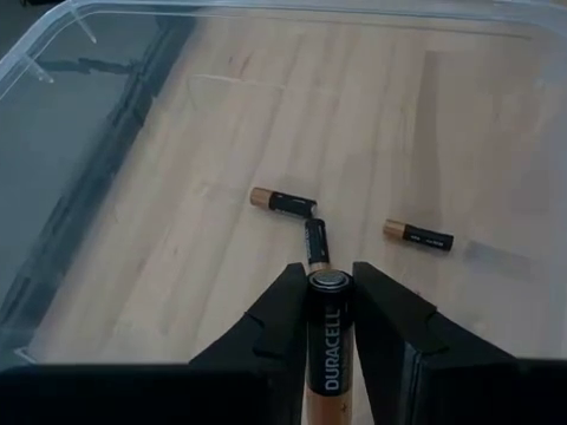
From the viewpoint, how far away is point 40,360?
0.900 ft

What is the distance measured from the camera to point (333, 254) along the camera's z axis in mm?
260

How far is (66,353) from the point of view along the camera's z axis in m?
0.272

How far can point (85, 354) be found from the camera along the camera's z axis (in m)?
0.269

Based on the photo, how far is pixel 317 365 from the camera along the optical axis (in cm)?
9.7

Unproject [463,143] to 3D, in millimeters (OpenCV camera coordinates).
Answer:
(131, -50, 276)

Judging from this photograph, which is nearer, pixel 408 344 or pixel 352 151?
pixel 408 344

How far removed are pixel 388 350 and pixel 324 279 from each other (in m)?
0.026

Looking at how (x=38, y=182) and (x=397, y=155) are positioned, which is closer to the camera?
(x=38, y=182)

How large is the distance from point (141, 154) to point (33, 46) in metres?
0.156

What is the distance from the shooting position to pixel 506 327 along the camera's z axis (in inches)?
8.42

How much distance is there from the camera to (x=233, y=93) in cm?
35.8

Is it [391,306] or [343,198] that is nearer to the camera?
[391,306]

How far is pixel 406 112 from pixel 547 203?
0.389ft

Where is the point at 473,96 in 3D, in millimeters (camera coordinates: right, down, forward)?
(146, -90, 293)

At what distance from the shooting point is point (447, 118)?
289 mm

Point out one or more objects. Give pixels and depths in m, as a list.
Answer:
- battery (328, 337): 0.095 m
